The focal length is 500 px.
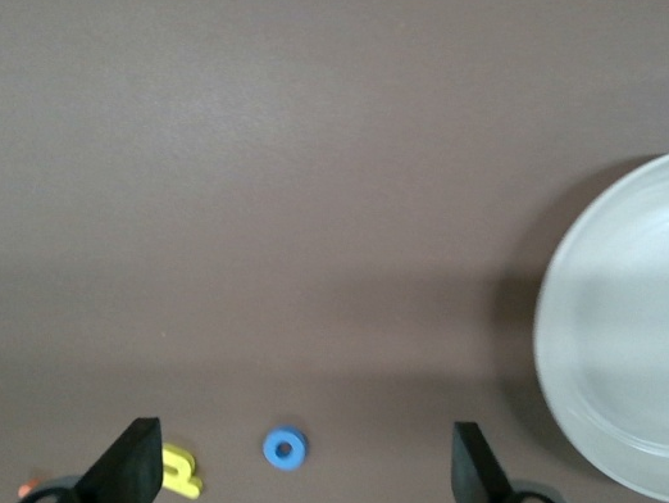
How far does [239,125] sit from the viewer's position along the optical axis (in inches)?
11.42

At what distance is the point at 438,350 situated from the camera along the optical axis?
29.5 centimetres

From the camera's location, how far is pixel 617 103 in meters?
0.270

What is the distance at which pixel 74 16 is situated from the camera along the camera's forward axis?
0.955ft

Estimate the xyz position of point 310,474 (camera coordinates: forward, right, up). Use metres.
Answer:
(0.312, -0.015, -0.140)

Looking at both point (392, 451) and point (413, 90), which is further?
point (392, 451)

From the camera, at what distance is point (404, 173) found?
285mm

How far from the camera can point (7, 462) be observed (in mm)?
329

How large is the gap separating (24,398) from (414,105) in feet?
1.006

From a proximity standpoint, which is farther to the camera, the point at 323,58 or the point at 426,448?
the point at 426,448

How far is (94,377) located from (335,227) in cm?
18.2

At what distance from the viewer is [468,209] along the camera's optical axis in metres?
0.284

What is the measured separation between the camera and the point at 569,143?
27.5 centimetres

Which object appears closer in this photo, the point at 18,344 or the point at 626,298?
the point at 626,298

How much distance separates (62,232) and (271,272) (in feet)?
0.434

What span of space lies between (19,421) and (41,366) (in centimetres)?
4.2

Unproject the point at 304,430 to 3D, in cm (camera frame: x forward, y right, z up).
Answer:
(30.9, -1.9, -11.1)

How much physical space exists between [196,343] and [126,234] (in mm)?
79

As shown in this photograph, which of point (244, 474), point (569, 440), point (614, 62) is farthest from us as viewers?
point (244, 474)

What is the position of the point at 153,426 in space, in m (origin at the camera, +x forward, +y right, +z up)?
(0.145, -0.053, -0.051)

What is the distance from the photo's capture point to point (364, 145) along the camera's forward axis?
0.285 metres

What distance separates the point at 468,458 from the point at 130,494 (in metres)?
0.088

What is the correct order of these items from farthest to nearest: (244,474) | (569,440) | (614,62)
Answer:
(244,474) > (569,440) > (614,62)
